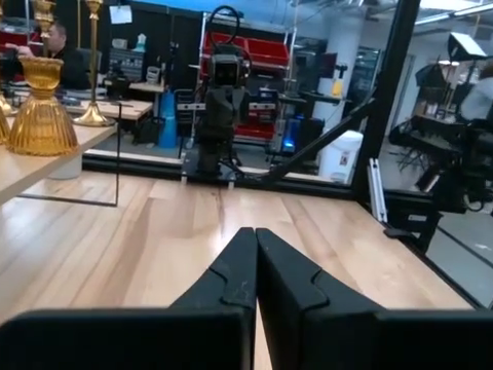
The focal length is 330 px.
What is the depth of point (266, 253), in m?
0.085
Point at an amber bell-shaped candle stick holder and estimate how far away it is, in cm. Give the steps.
Location: (43, 137)
Edge pixels: (41, 155), (48, 58)
Size in the image = √((48 − 41)² + (155 − 58)²) = 97 px
Physical size ≈ 9.7 cm
Distance from the camera = focal length × physical size ÷ size in the image = 330 × 9.7 ÷ 97 = 33.0 cm
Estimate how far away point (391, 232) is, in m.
0.630
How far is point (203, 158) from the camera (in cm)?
75.6
